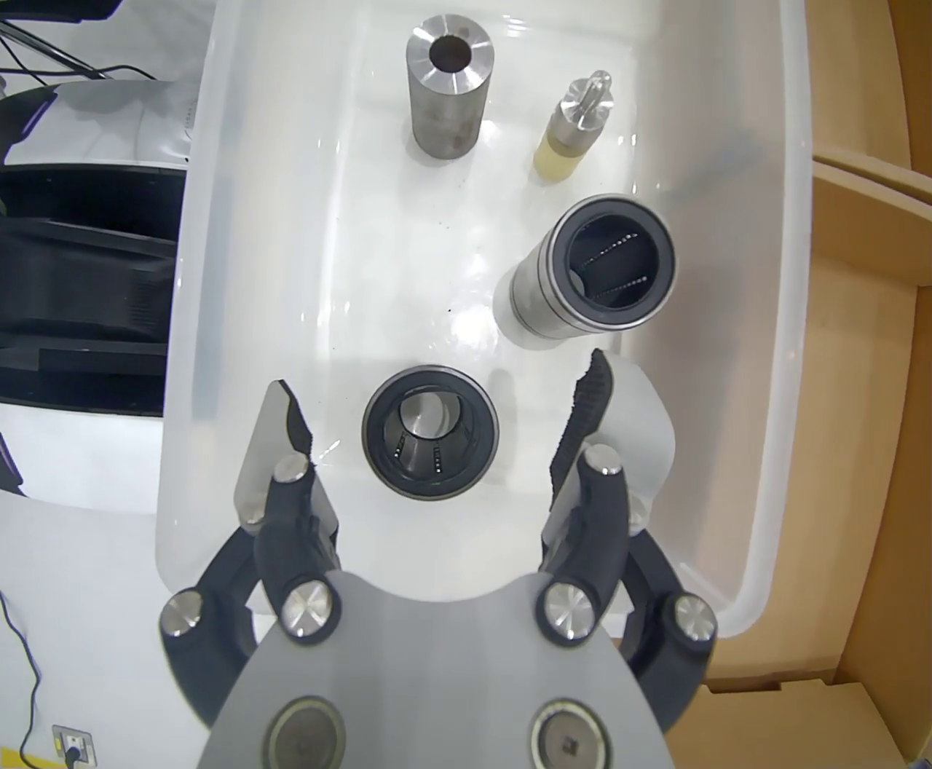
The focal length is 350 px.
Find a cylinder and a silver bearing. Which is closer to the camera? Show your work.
Cylinder: at (448, 89), depth ≈ 14.0 cm
Silver bearing: at (588, 270), depth ≈ 17.8 cm
Comparison: 14.0 < 17.8
Answer: cylinder
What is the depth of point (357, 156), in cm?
19.0
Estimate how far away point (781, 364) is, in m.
0.11
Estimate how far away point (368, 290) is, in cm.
19.4
